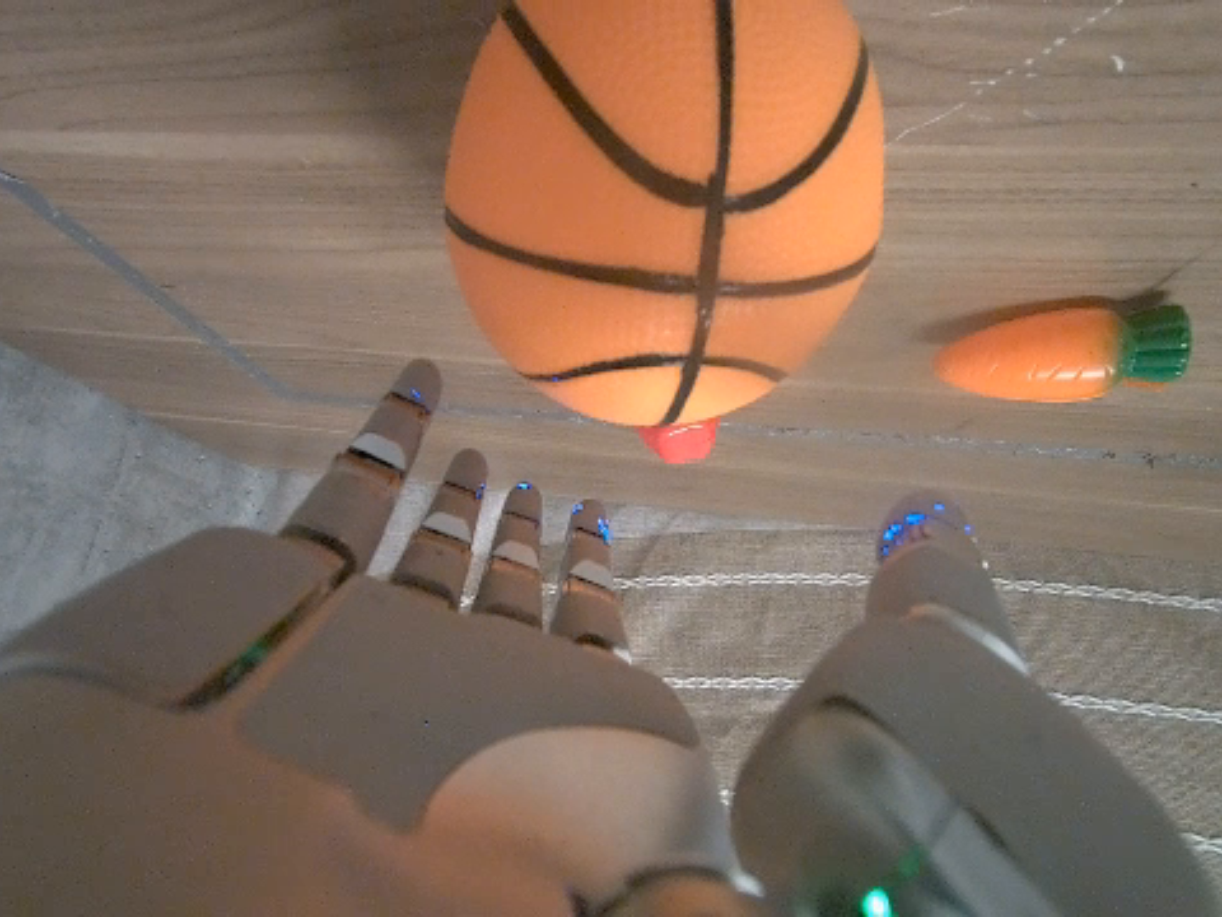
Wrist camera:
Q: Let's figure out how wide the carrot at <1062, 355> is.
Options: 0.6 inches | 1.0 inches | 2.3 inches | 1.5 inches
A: 1.5 inches
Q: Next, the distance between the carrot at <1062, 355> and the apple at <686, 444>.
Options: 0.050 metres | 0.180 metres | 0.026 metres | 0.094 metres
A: 0.180 metres
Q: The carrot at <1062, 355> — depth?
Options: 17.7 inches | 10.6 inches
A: 10.6 inches
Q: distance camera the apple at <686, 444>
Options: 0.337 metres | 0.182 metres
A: 0.337 metres
